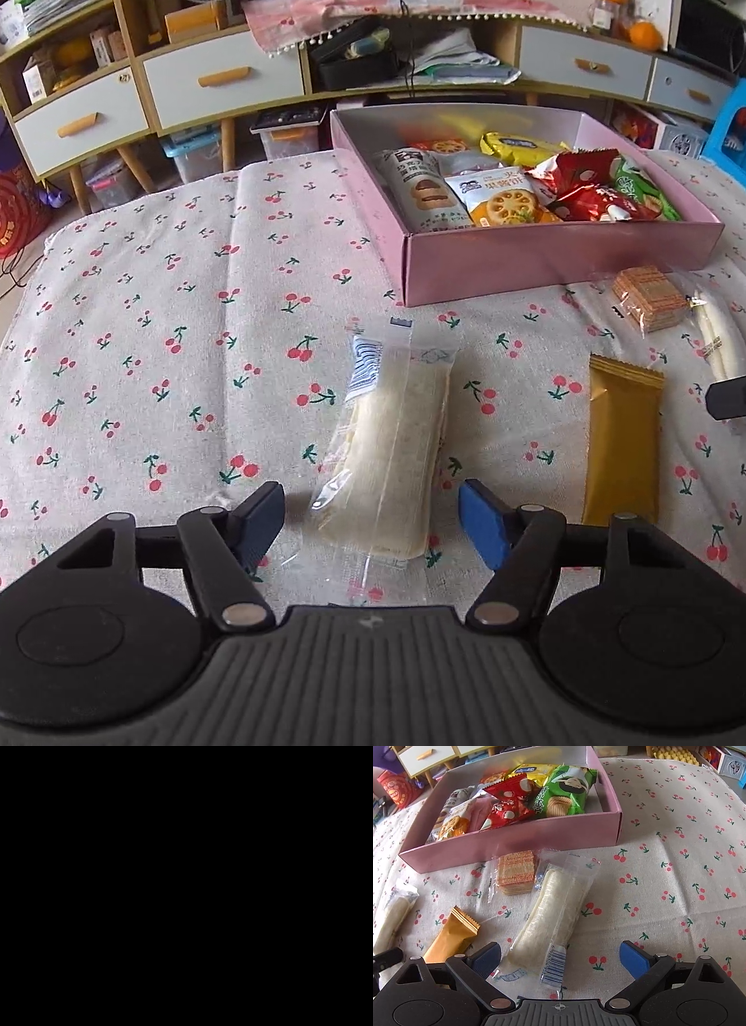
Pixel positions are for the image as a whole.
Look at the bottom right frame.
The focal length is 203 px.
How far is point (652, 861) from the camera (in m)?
0.187
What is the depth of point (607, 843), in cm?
19.8
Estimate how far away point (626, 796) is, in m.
0.239
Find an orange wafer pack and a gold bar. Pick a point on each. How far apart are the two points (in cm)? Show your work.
Orange wafer pack: at (517, 872), depth ≈ 17.7 cm
Gold bar: at (454, 936), depth ≈ 16.2 cm
Difference across the image ≈ 8.0 cm
Depth difference = 17.7 − 16.2 = 1.5 cm
Distance = √(difference across the image² + depth difference²) = √(8.0² + 1.5²) = 8.1 cm
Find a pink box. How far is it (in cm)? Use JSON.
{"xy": [517, 843], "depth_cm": 19.0}
